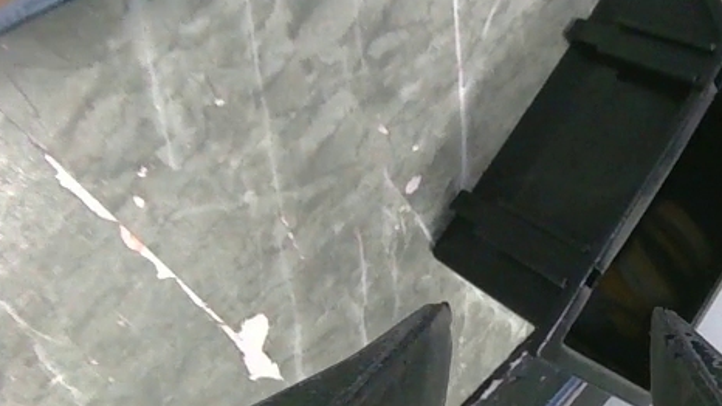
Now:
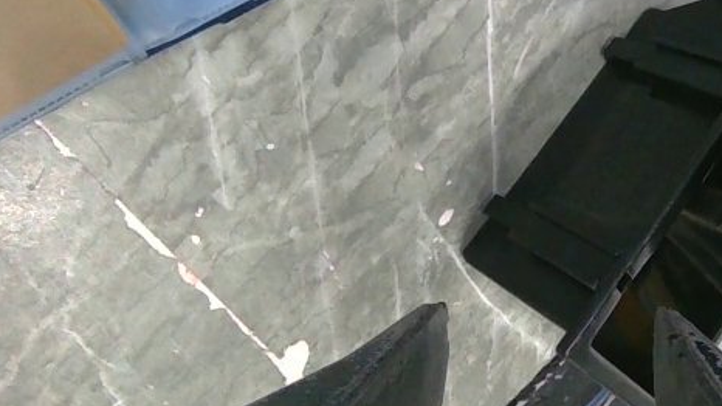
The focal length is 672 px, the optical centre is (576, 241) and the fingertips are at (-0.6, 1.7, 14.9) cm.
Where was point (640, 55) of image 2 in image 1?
[603, 37]
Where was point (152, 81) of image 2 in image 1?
[83, 24]
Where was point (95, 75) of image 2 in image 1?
[17, 8]
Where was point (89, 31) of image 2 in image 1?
out of view
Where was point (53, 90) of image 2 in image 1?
out of view
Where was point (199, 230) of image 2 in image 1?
[142, 191]
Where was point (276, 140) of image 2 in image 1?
[226, 95]
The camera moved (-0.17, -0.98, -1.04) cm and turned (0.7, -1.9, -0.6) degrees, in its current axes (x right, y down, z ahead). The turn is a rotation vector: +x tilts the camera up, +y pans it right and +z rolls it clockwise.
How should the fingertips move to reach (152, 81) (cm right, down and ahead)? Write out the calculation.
In image 1: (83, 24)
Lens distortion: small
Without the rotation = (83, 24) rotated by (-0.7, 1.9, 0.6) degrees = (120, 33)
Disparity in y = 33 - 81 = -48 px
Pixels from centre = 33 - 241 = -208 px
Depth = (focal length * move down - pixels from centre * move ahead) / disparity = (672 * (-0.98) - (-208) * (-1.04)) / (-48) = (-658.56 - 216.32) / (-48) = -874.88 / (-48) = 18.2 cm
Right of the camera = (x - centre x) * depth / focal length = (152 - 576) * 18.2 / 672 = -11.5 cm
Down from the camera = (y - centre y) * depth / focal length = (81 - 241) * 18.2 / 672 = -4.3 cm
Offset = (right, down, depth) - fingertips = (-11.5, -4.3, 18.2) - (-0.6, 1.7, 14.9) = (-10.9, -6.0, 3.3) cm
Is that point where the fingertips would close? no
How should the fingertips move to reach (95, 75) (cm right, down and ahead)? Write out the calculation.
In image 1: (17, 8)
Lens distortion: small
Without the rotation = (17, 8) rotated by (-0.7, 1.9, 0.6) degrees = (58, 18)
Disparity in y = 18 - 75 = -57 px
Pixels from centre = 18 - 241 = -223 px
Depth = (focal length * move down - pixels from centre * move ahead) / disparity = (672 * (-0.98) - (-223) * (-1.04)) / (-57) = (-658.56 - 231.92) / (-57) = -890.48 / (-57) = 15.6 cm
Right of the camera = (x - centre x) * depth / focal length = (95 - 576) * 15.6 / 672 = -11.2 cm
Down from the camera = (y - centre y) * depth / focal length = (75 - 241) * 15.6 / 672 = -3.9 cm
Offset = (right, down, depth) - fingertips = (-11.2, -3.9, 15.6) - (-0.6, 1.7, 14.9) = (-10.6, -5.6, 0.7) cm
Is that point where the fingertips would close? no
